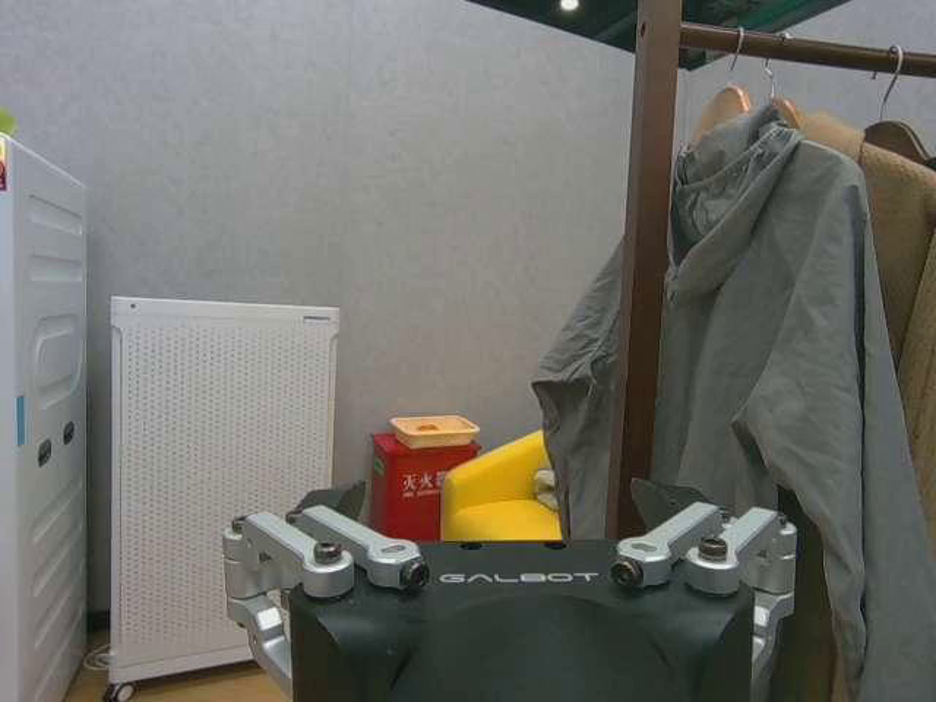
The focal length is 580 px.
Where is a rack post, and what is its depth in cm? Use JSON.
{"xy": [622, 467], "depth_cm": 58.9}
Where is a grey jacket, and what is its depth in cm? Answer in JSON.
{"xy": [778, 383], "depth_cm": 47.2}
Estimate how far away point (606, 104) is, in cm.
237.1
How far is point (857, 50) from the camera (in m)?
0.627
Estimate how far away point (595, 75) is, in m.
2.339
